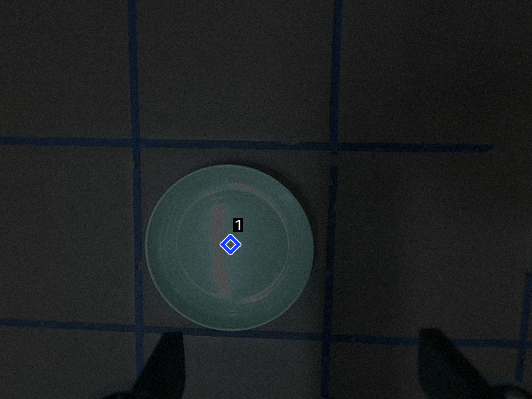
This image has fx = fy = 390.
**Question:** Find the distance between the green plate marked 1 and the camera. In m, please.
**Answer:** 0.481 m

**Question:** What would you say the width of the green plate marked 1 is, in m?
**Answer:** 0.207 m

